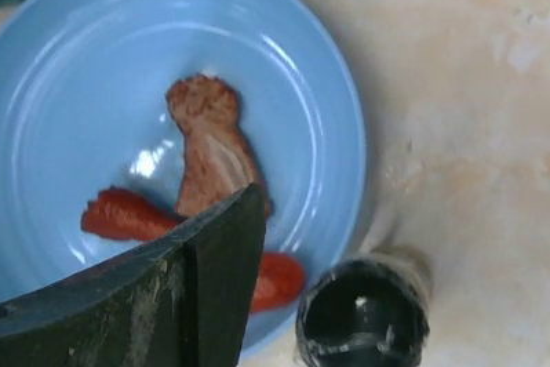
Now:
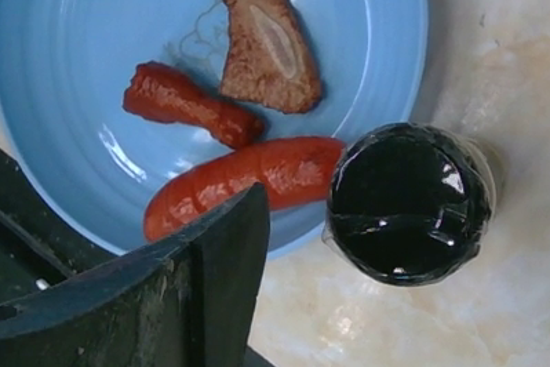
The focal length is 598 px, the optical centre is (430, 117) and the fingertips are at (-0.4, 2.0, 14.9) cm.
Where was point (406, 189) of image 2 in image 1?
[361, 314]
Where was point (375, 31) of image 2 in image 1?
[319, 155]
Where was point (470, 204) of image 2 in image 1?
[414, 325]
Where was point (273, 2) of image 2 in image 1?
[226, 130]
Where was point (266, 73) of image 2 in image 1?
[219, 194]
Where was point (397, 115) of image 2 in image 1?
[340, 231]
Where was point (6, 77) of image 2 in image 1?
out of view
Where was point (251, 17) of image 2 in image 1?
[206, 144]
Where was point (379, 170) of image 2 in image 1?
[339, 298]
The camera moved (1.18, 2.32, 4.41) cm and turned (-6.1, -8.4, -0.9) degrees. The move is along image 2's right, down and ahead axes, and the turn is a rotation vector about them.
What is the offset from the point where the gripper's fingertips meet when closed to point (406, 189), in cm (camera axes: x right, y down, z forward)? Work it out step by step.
Same point in image 1: (361, 314)
Lens distortion: small
Corrected for the turn = (361, 314) rotated by (6.1, 8.4, 0.9) degrees = (447, 244)
Disparity in y = 244 - 189 = 55 px
Pixels from centre = 244 - 117 = 127 px
Depth = (focal length × move down - pixels from centre × move ahead) / disparity = (598 × 2.32 - 127 × 4.41) / 55 = (1387.36 - 560.07) / 55 = 827.29 / 55 = 15.0 cm
Right of the camera = (x - centre x) × depth / focal length = (406 - 430) × 15.0 / 598 = -0.6 cm
Down from the camera = (y - centre y) × depth / focal length = (189 - 117) × 15.0 / 598 = 1.8 cm
From the fingertips = (right, down, depth) - fingertips = (-0.6, 1.8, 15.0) - (-0.4, 2.0, 14.9) = (-0.2, -0.2, 0.1) cm
If I closed now, would that point be between the fingertips? yes
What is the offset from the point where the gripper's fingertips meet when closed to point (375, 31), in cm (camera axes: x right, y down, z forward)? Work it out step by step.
Same point in image 1: (319, 155)
Lens distortion: small
Corrected for the turn = (319, 155) rotated by (6.1, 8.4, 0.9) degrees = (408, 90)
Disparity in y = 90 - 31 = 59 px
Pixels from centre = 90 - 117 = -27 px
Depth = (focal length × move down - pixels from centre × move ahead) / disparity = (598 × 2.32 - (-27) × 4.41) / 59 = (1387.36 - (-119.07)) / 59 = 1506.43 / 59 = 25.5 cm
Right of the camera = (x - centre x) × depth / focal length = (375 - 430) × 25.5 / 598 = -2.3 cm
Down from the camera = (y - centre y) × depth / focal length = (31 - 117) × 25.5 / 598 = -3.7 cm
From the fingertips = (right, down, depth) - fingertips = (-2.3, -3.7, 25.5) - (-0.4, 2.0, 14.9) = (-1.9, -5.7, 10.6) cm
If I closed now, would that point be between the fingertips? no
